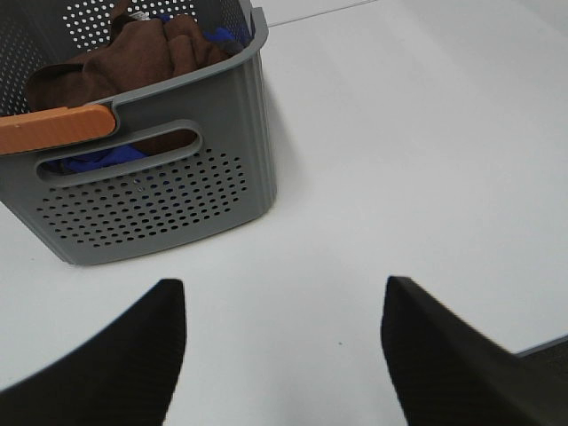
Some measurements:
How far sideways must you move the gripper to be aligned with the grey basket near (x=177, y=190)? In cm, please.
left 9
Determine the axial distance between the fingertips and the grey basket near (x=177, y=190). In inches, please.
10
